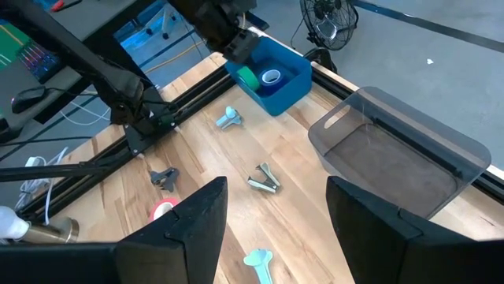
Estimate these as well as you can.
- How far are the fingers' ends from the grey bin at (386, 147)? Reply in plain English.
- The distance from the fingertips to the grey bin is 0.382 metres.
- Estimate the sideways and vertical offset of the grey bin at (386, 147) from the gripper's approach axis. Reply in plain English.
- The in-plane displacement from the gripper axis to the grey bin at (386, 147) amounts to 0.206 metres right and 0.101 metres down.
